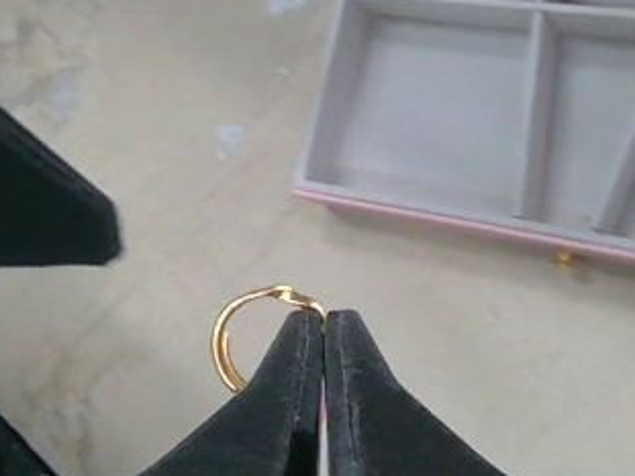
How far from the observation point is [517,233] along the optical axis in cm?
31.6

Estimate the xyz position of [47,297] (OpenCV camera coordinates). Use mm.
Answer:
(-136, 30, 449)

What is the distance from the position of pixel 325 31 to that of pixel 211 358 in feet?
0.51

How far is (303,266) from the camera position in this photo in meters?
0.39

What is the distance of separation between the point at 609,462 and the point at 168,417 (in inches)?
7.63

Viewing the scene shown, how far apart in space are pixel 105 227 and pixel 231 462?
0.11 metres

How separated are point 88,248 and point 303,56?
9.39 inches

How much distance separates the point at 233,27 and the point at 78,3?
104 millimetres

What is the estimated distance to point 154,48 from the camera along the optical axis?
44.5 cm

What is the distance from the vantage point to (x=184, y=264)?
414 mm

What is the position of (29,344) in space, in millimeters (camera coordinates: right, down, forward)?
(-145, 54, 449)

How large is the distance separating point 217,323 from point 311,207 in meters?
0.07

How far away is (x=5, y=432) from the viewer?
44.5cm

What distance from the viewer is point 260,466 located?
0.08 m

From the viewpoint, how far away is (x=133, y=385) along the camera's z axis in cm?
41.6

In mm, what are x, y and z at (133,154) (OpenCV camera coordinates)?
(-91, -41, 440)

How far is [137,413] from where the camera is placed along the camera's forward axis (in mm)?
412

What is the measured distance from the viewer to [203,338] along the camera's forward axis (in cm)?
40.3
